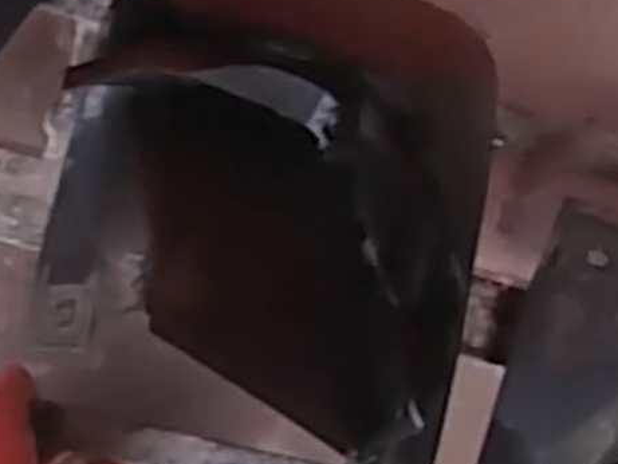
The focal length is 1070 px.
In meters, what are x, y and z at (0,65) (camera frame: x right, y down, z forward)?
(-0.260, -0.140, 0.906)

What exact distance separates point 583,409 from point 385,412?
0.12 meters

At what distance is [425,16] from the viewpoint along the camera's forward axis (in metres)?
0.58

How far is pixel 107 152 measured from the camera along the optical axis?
578 mm

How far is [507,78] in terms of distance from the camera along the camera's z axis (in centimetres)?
101.6

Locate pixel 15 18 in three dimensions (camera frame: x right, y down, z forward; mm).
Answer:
(-160, -116, 587)

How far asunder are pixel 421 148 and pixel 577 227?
9.8 centimetres

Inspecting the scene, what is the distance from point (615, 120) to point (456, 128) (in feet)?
1.50

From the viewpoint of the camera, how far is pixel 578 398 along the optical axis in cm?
59.8

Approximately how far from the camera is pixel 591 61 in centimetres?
100.5

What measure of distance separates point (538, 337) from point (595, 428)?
60 millimetres

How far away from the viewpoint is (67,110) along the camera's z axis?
60.7cm

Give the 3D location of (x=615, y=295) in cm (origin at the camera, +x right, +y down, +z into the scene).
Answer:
(16.7, 3.5, 58.3)

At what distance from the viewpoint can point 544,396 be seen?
0.61m

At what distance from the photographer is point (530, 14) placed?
100.3 cm

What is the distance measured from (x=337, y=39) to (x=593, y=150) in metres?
0.19

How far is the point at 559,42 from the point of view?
1.01 m
